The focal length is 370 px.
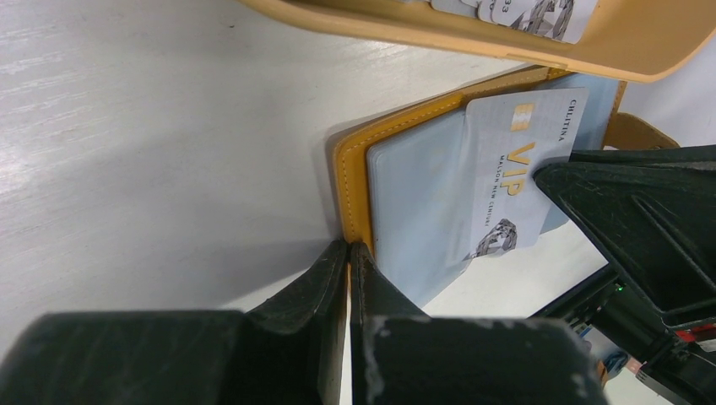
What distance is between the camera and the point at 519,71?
144mm

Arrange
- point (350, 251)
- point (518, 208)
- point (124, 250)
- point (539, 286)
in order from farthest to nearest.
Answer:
1. point (539, 286)
2. point (518, 208)
3. point (350, 251)
4. point (124, 250)

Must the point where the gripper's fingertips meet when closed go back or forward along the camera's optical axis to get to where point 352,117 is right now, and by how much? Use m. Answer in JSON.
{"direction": "back", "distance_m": 0.030}

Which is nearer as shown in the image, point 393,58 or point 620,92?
point 393,58

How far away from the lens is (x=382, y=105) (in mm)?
123

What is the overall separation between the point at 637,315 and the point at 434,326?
0.418m

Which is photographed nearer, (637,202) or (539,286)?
(637,202)

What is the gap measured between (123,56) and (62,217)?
0.044 meters

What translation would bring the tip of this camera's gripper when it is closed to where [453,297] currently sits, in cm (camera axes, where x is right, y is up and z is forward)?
(6.0, -3.9, 7.4)

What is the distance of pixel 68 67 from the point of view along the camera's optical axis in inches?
3.05

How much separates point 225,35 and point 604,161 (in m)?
0.157

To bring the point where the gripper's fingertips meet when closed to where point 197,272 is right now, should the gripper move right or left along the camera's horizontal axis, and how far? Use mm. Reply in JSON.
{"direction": "left", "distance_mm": 50}

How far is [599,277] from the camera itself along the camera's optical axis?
36.1 centimetres

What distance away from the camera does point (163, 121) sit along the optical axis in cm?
9.2

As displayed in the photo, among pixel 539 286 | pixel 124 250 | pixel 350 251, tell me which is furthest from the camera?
pixel 539 286

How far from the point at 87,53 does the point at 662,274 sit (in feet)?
0.690

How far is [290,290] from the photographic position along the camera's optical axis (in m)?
0.091

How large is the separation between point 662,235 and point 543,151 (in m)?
0.057

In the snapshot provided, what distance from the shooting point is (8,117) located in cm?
7.7

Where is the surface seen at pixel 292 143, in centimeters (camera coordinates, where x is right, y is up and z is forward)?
(-2.2, 2.0, 11.4)

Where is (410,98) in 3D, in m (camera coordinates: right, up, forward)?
(0.017, 0.038, 0.127)

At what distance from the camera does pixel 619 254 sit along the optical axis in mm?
159

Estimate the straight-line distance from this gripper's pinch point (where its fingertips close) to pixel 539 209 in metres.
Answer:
0.101

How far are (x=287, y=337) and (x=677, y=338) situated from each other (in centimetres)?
41.8

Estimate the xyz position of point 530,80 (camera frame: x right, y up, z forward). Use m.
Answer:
(0.068, 0.051, 0.147)

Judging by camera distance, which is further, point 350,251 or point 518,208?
point 518,208

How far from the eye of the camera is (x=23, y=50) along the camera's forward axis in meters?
0.073
